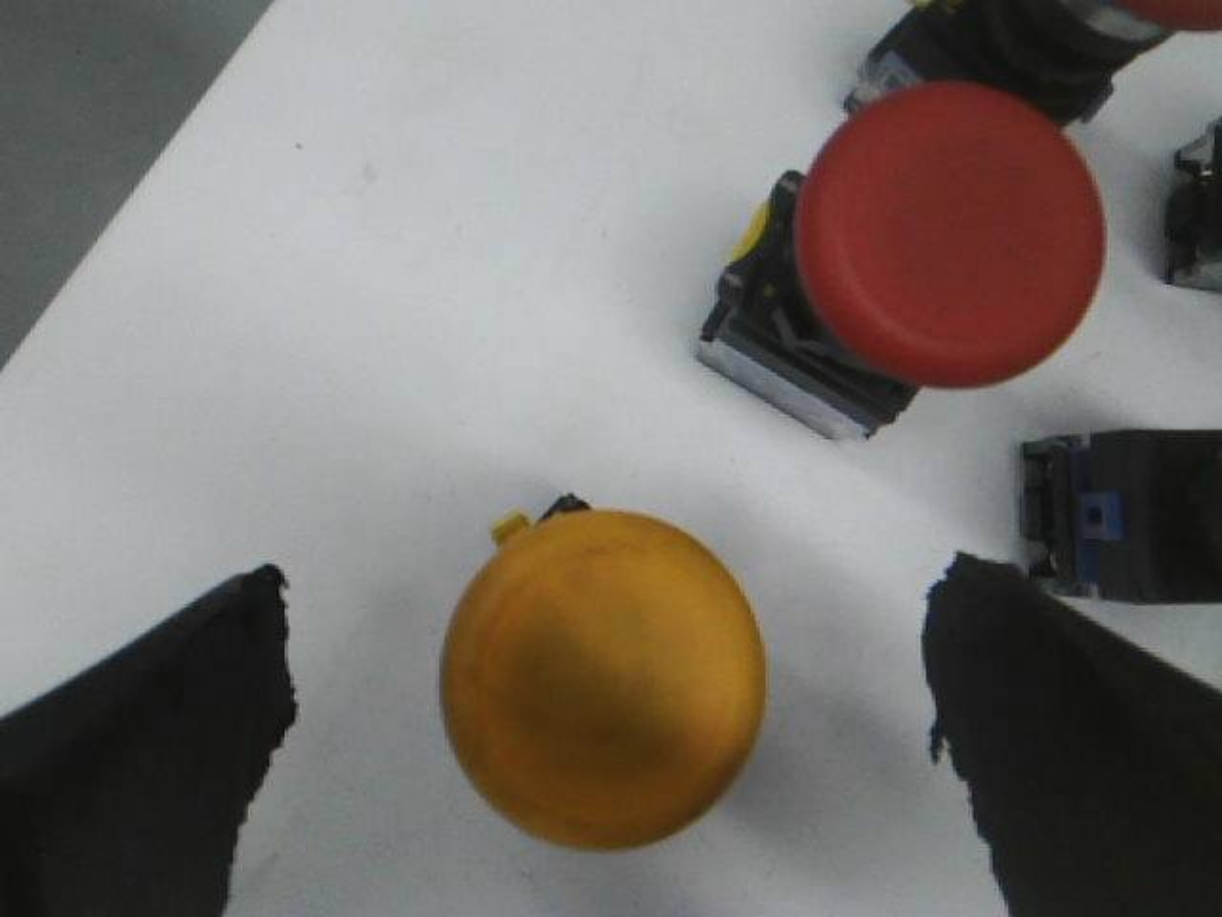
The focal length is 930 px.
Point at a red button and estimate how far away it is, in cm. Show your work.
Location: (948, 220)
Opposite edges: (842, 127), (1059, 345)
Apparent span = sqrt((1059 - 842)^2 + (345 - 127)^2) = 308 px
Actual span: about 3.8 cm
Depth = focal length * actual span / apparent span = 930 * 3.8 / 308 = 11.5 cm
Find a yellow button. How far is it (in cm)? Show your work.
Location: (604, 658)
Opposite edges: (603, 511), (603, 847)
Apparent span = 847 - 511 = 336 px
Actual span: about 3.8 cm
Depth = focal length * actual span / apparent span = 930 * 3.8 / 336 = 10.5 cm
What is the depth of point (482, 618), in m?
0.108
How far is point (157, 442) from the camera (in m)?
0.180
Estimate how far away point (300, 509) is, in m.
0.180
